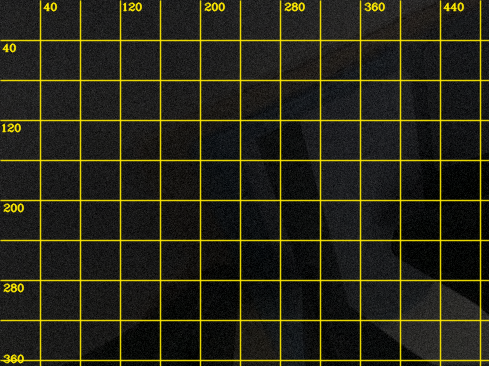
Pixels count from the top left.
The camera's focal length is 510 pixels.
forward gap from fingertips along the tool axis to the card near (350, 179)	2.6 centimetres.
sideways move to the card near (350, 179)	2.5 centimetres to the right.
